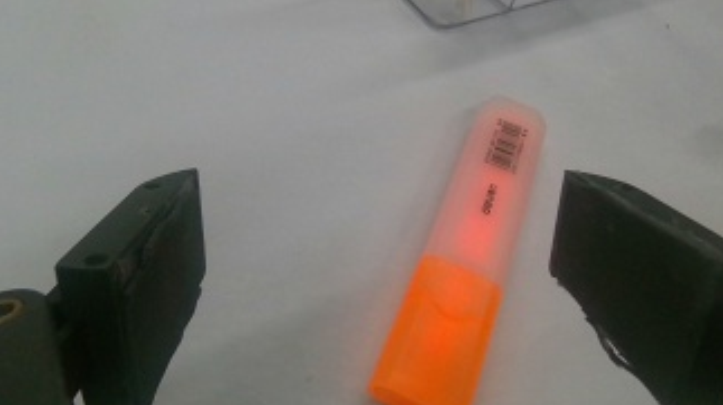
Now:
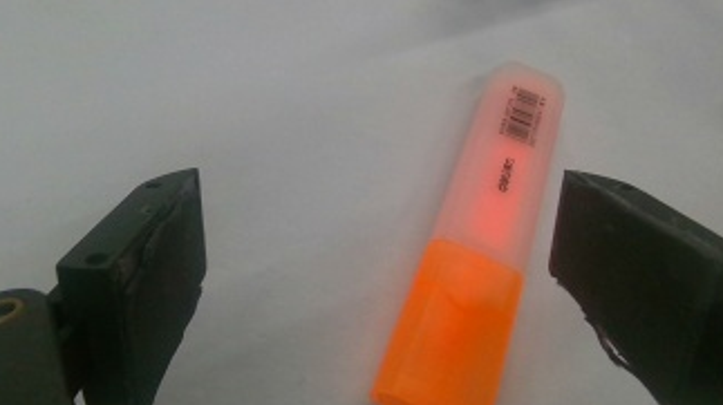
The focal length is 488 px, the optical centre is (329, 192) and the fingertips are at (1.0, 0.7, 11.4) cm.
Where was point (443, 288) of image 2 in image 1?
[431, 299]
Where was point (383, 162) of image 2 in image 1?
[382, 186]
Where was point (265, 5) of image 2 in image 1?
[276, 43]
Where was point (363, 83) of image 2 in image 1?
[364, 115]
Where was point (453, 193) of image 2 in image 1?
[442, 215]
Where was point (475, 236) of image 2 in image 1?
[460, 253]
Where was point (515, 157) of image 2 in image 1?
[498, 183]
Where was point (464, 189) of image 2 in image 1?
[452, 211]
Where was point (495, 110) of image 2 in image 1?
[482, 141]
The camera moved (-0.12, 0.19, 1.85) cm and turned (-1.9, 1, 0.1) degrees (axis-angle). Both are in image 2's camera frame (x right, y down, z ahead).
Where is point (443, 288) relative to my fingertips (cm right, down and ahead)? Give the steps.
Match in image 1: (431, 299)
Lens distortion: small
With the camera's turn undone = (431, 299) rotated by (1.9, -1, -0.1) degrees = (422, 282)
Shift in x = 422 − 443 = -21 px
Pixels from centre = 422 − 329 = 93 px
Depth = (focal length × move right − pixels from centre × move ahead) / shift = (488 × (-0.12) − 93 × 1.85) / (-21) = (-58.56 − 172.05) / (-21) = -230.61 / (-21) = 11.0 cm
Right of the camera = (x − centre x) × depth / focal length = (443 − 329) × 11.0 / 488 = 2.6 cm
Down from the camera = (y − centre y) × depth / focal length = (288 − 192) × 11.0 / 488 = 2.2 cm
From the fingertips = (right, down, depth) − fingertips = (2.6, 2.2, 11.0) − (1.0, 0.7, 11.4) = (1.6, 1.5, -0.4) cm
Between the fingers? maybe
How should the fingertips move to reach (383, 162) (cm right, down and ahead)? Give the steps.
Match in image 1: (382, 186)
Lens distortion: small
With the camera's turn undone = (382, 186) rotated by (1.9, -1, -0.1) degrees = (373, 170)
Shift in x = 373 − 383 = -10 px
Pixels from centre = 373 − 329 = 44 px
Depth = (focal length × move right − pixels from centre × move ahead) / shift = (488 × (-0.12) − 44 × 1.85) / (-10) = (-58.56 − 81.4) / (-10) = -139.96 / (-10) = 14.0 cm
Right of the camera = (x − centre x) × depth / focal length = (383 − 329) × 14.0 / 488 = 1.5 cm
Down from the camera = (y − centre y) × depth / focal length = (162 − 192) × 14.0 / 488 = -0.9 cm
From the fingertips = (right, down, depth) − fingertips = (1.5, -0.9, 14.0) − (1.0, 0.7, 11.4) = (0.5, -1.6, 2.6) cm
Between the fingers? no
